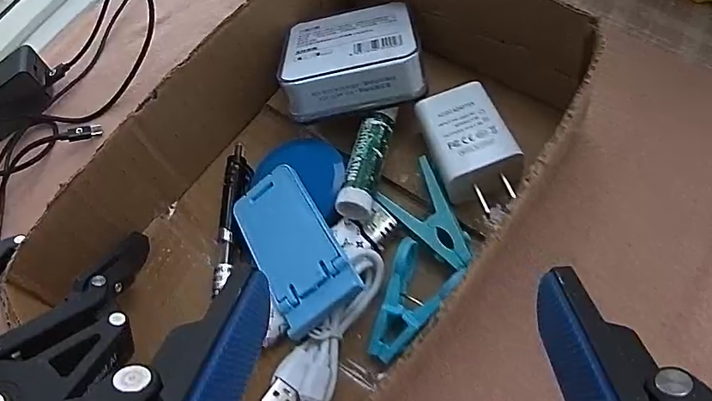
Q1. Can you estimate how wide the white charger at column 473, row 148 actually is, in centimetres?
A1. 3.6 cm.

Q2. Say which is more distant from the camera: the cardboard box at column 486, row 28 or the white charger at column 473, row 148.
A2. The cardboard box.

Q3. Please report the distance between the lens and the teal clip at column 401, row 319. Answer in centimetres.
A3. 20.8 cm.

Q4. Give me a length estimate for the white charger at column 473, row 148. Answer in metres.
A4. 0.052 m.

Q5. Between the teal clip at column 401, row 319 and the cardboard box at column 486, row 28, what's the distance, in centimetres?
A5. 14.7 cm.

